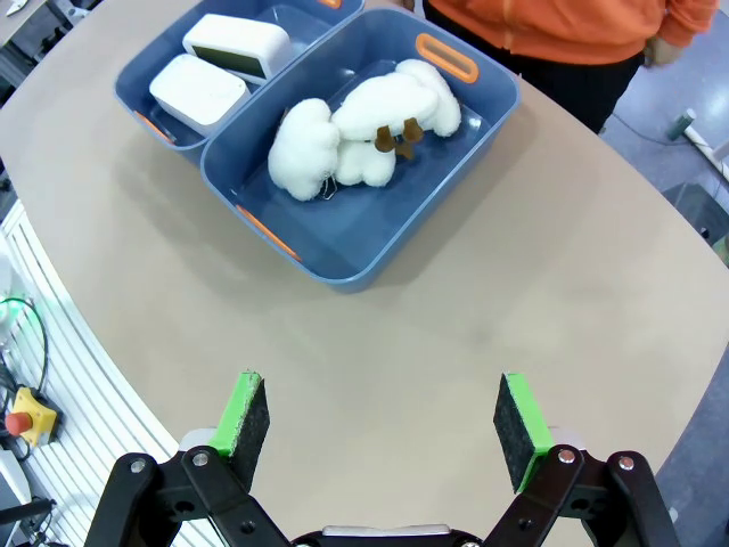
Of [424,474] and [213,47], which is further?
[213,47]

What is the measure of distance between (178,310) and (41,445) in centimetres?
43.1

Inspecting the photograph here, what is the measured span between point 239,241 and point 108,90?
1.223 ft

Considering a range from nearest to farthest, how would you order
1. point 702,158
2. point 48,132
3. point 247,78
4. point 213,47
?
point 213,47 < point 247,78 < point 48,132 < point 702,158

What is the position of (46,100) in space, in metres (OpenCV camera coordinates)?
(-0.569, -0.322, 0.524)

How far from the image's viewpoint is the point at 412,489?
0.373m

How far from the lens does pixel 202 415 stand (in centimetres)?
40.1

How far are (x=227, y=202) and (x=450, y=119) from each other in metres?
0.239

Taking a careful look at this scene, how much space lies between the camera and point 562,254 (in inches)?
16.26

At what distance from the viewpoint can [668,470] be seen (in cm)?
107.6

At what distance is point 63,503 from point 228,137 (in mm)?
707

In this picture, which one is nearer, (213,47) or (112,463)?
(213,47)

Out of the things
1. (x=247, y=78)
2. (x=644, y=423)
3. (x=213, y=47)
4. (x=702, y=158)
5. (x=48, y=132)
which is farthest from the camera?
(x=702, y=158)

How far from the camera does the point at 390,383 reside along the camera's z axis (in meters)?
0.397

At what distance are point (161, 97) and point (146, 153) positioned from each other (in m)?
0.087

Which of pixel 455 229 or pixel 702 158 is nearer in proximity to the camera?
pixel 455 229

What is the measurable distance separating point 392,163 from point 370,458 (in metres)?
0.293

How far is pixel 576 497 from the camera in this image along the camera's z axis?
86mm

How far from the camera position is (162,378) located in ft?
1.350

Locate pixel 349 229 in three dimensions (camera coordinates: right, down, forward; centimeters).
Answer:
(-1.7, -5.3, 42.1)

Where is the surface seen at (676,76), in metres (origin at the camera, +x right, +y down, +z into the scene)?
(1.504, -0.991, 1.406)

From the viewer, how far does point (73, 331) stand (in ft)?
1.932

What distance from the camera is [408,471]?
37.7cm
